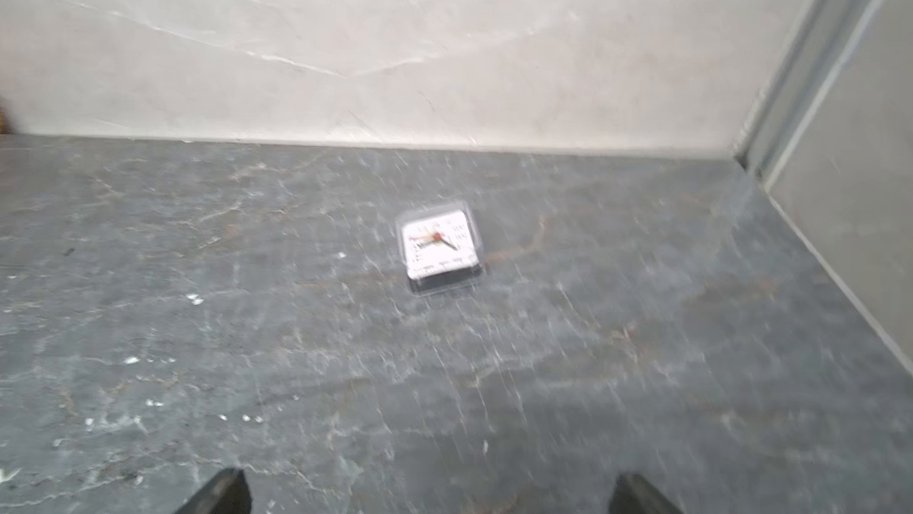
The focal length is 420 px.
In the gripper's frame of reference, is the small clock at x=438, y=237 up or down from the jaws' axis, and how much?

down by 5.1 cm

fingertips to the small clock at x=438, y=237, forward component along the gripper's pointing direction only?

23.2 cm

